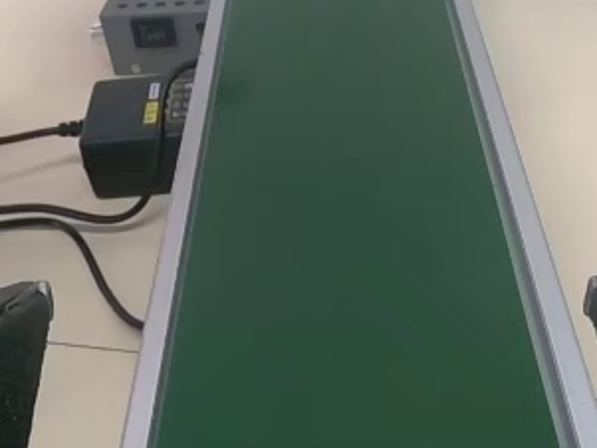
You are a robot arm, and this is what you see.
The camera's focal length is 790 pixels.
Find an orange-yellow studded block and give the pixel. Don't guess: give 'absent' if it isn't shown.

absent

What's the depth of the point at column 316, row 230 in this frame? In meters, please. Tell me briefly.

It's roughly 0.203 m from the lens.

Estimate the distance between the camera and the black adapter. In meters, please. Tell me briefly. Don't guess: give 'absent' if it isn't shown.

About 0.318 m from the camera.

